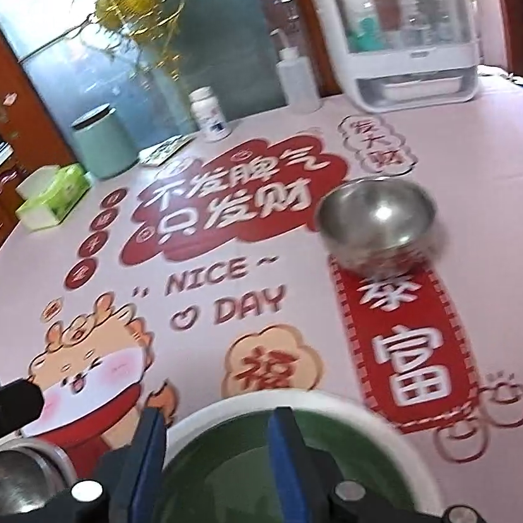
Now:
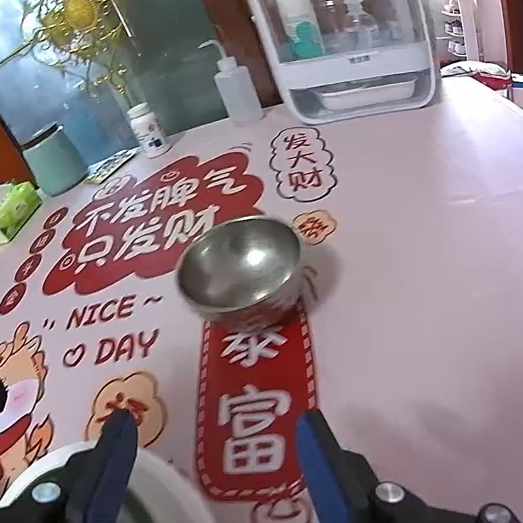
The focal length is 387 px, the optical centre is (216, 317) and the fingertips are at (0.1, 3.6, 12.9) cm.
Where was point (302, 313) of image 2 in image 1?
[425, 264]
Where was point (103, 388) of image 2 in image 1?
[235, 345]
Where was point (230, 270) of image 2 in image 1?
[367, 220]
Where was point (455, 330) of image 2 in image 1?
out of view
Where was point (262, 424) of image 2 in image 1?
[421, 358]
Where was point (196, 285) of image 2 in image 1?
[338, 232]
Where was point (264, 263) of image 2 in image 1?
[398, 213]
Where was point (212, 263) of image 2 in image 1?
[346, 215]
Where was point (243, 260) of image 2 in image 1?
[377, 212]
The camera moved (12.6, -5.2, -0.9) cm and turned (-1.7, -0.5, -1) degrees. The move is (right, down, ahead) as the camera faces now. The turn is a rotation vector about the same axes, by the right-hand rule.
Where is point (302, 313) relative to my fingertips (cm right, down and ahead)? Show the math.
Same point in image 1: (425, 264)
Lens distortion: too large to triangulate
Depth ≈ 32.8 cm
Right of the camera = (x - centre x) * depth / focal length = (302 - 216) * 32.8 / 387 = 7.3 cm
Down from the camera = (y - centre y) * depth / focal length = (313 - 317) * 32.8 / 387 = -0.3 cm
From the fingertips = (right, down, depth) - fingertips = (7.3, -0.3, 32.8) - (0.1, 3.6, 12.9) = (7.2, -3.9, 19.9) cm
Between the fingers? no
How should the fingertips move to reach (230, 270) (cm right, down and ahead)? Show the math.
Same point in image 1: (367, 220)
Lens distortion: too large to triangulate
Depth ≈ 33.8 cm
Right of the camera = (x - centre x) * depth / focal length = (230 - 216) * 33.8 / 387 = 1.2 cm
Down from the camera = (y - centre y) * depth / focal length = (270 - 317) * 33.8 / 387 = -4.1 cm
From the fingertips = (right, down, depth) - fingertips = (1.2, -4.1, 33.8) - (0.1, 3.6, 12.9) = (1.1, -7.7, 20.9) cm
Between the fingers? no
